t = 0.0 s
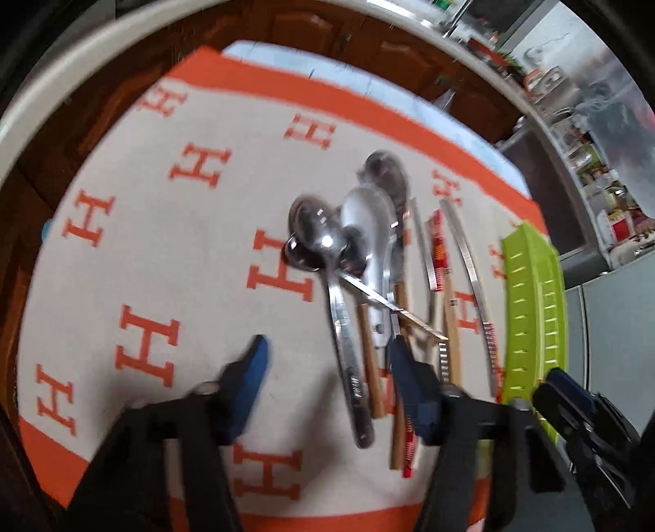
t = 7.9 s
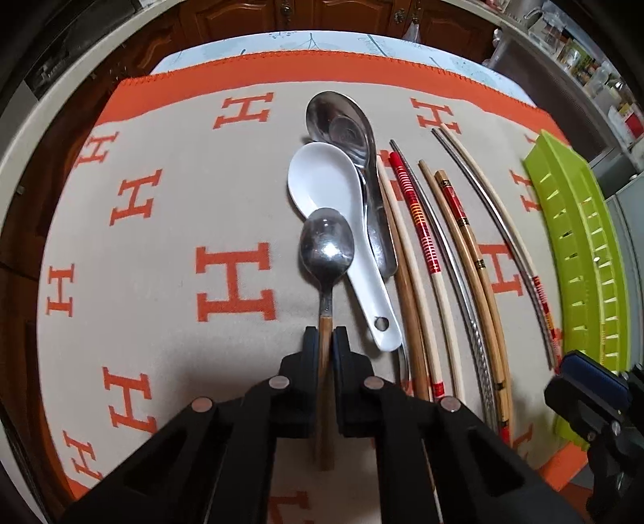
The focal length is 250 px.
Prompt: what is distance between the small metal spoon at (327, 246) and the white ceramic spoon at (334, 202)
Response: approximately 3.0 centimetres

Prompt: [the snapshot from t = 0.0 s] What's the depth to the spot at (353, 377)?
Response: approximately 16.8 centimetres

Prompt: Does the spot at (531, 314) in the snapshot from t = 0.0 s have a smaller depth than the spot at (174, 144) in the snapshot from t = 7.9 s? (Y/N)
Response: N

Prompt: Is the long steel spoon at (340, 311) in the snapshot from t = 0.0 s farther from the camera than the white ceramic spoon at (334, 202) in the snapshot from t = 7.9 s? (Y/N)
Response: Y

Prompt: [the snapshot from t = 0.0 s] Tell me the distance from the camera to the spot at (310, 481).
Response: approximately 13.4 centimetres

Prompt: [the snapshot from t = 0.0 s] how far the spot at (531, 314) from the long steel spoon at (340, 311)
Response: approximately 22.3 centimetres

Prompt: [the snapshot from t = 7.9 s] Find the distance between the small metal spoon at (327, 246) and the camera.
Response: approximately 12.5 centimetres

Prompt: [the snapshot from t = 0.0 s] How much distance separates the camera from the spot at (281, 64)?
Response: approximately 27.4 centimetres

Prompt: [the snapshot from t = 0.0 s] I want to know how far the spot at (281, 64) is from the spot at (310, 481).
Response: approximately 48.8 centimetres

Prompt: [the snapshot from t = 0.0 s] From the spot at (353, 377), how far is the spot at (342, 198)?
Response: approximately 14.8 centimetres

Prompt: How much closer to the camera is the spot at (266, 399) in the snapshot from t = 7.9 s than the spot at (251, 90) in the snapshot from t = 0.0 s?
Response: 15.6 centimetres

